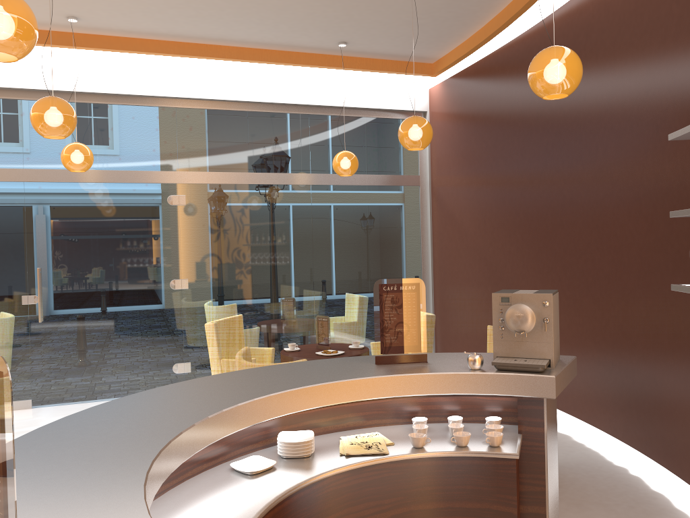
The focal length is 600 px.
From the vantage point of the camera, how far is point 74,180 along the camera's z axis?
672 centimetres

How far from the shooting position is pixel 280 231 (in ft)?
24.7

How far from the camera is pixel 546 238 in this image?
574 cm

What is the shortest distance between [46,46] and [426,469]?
5.93 meters

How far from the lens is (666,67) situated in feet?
13.0

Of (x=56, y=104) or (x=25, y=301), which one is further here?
(x=25, y=301)

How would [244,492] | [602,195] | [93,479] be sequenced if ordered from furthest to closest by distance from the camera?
[602,195]
[244,492]
[93,479]

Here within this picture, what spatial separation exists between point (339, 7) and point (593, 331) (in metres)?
3.79

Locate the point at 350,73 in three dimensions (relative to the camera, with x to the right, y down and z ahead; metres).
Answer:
(0.06, -2.34, 7.55)

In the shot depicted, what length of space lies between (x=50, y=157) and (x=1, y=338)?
2.05 meters

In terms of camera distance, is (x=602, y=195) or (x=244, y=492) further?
(x=602, y=195)

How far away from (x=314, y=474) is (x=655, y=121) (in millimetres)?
3413

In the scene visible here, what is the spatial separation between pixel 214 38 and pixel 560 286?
4447 mm

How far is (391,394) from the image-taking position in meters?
2.65

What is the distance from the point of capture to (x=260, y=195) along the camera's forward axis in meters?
7.43

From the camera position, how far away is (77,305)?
266 inches

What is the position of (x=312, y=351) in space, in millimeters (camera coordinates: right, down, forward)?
(-313, 900, 5845)

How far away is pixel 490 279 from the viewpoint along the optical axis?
22.3ft

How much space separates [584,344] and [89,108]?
5.77 m

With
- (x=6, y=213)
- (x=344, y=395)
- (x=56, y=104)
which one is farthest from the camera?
(x=6, y=213)

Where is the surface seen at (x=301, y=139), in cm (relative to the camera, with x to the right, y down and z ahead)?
(-55, -152, 760)

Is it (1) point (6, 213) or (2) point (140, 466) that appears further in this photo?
(1) point (6, 213)

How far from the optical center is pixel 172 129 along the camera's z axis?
23.2 ft
